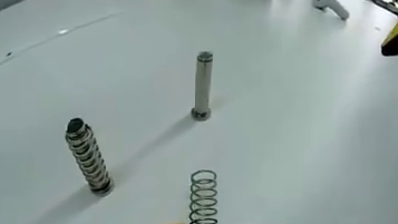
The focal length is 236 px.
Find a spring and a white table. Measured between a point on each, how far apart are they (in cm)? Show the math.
Spring: pixel (204, 203), depth ≈ 14.5 cm
White table: pixel (324, 119), depth ≈ 21.6 cm
Offset across the image ≈ 13.1 cm
Depth offset = 21.6 − 14.5 = 7.1 cm
Distance = √(offset across the image² + depth offset²) = √(13.1² + 7.1²) = 14.9 cm
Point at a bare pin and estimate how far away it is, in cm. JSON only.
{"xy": [202, 85], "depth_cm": 18.1}
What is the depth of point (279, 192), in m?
0.154
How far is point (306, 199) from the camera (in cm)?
14.9
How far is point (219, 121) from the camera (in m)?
0.203
